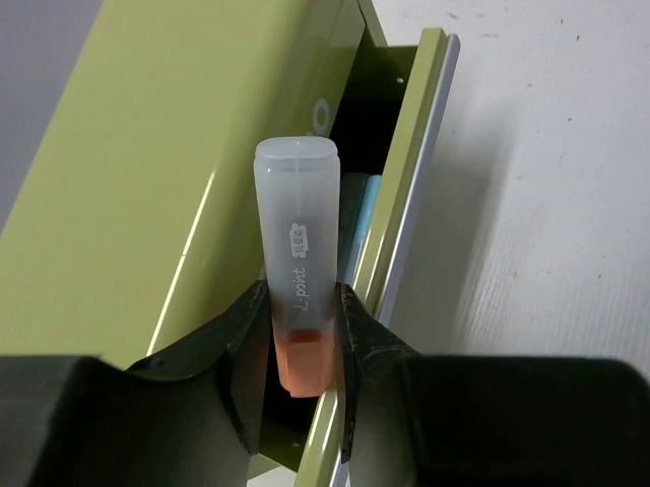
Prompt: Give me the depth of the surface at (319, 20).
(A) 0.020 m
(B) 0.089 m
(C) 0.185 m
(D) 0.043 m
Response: C

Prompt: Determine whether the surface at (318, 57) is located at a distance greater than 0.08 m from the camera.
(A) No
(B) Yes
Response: B

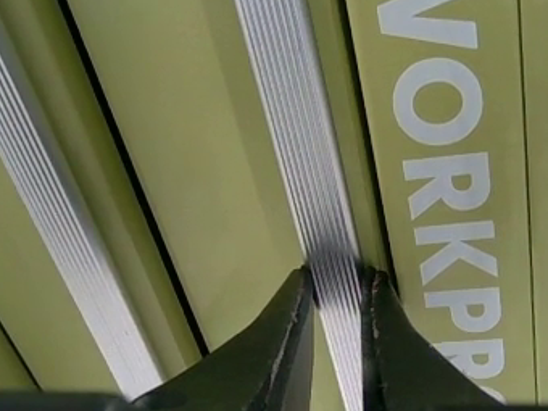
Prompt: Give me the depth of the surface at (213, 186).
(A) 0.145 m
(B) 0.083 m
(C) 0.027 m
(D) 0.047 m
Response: A

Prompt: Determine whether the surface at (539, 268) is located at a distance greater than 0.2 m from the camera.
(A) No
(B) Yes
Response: A

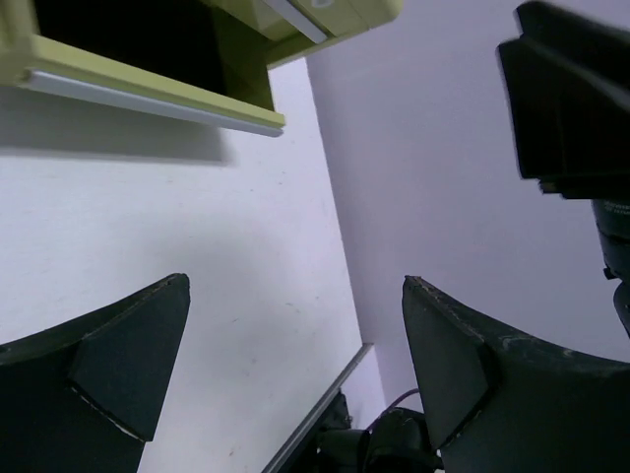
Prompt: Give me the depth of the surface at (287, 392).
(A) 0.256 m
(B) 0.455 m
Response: B

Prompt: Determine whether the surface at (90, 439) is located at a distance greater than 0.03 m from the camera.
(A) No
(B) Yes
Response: B

